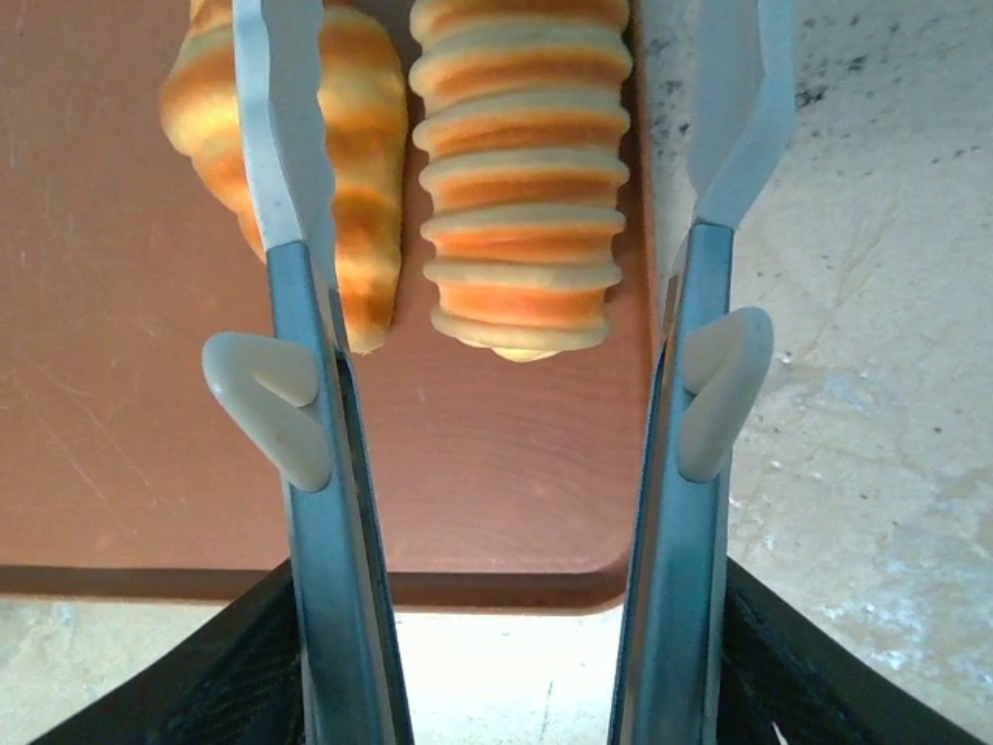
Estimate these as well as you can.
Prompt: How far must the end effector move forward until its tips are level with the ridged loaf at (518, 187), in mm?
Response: 108 mm

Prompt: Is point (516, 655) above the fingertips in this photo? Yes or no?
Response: no

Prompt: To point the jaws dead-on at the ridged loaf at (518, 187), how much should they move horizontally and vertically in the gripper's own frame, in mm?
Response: 3 mm right and 39 mm up

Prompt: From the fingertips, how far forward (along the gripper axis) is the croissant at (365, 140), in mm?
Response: 134 mm

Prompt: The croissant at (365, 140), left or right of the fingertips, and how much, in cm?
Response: 4.5 cm left

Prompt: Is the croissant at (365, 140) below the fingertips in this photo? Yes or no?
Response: no

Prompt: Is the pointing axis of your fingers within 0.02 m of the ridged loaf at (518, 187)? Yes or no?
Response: no

